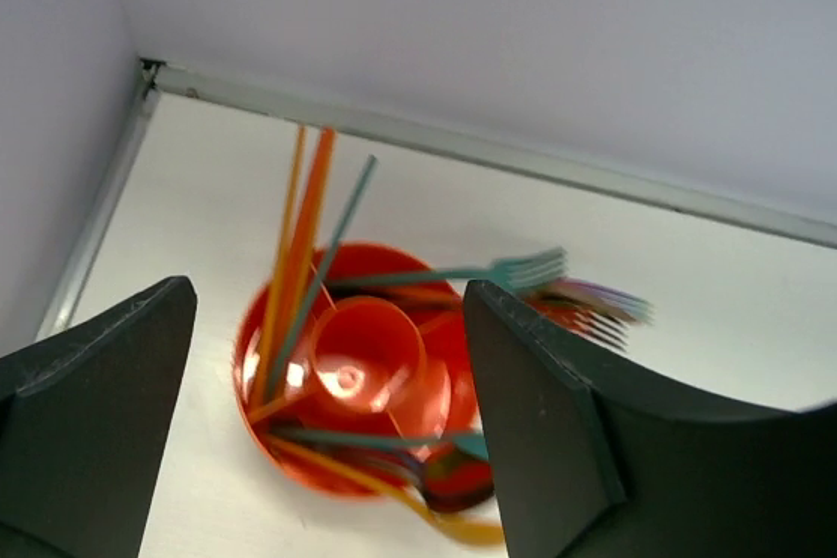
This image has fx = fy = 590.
The TCP must translate sideways to align with the crowded cup located at (247, 372), by 5.4 centimetres left.
In camera coordinates, the crowded cup located at (247, 372) has a depth of 33.6 centimetres.
